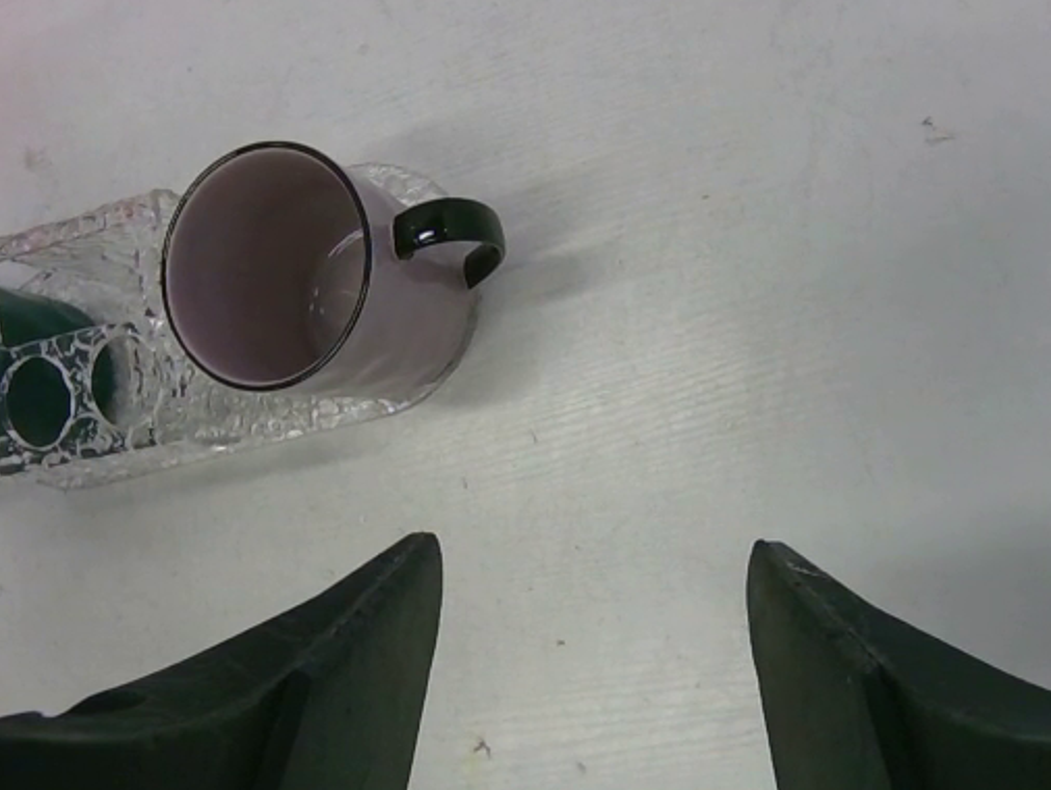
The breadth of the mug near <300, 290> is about 7.8 cm.
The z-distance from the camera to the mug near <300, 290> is 35.9 cm.
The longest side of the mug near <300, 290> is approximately 11.7 cm.
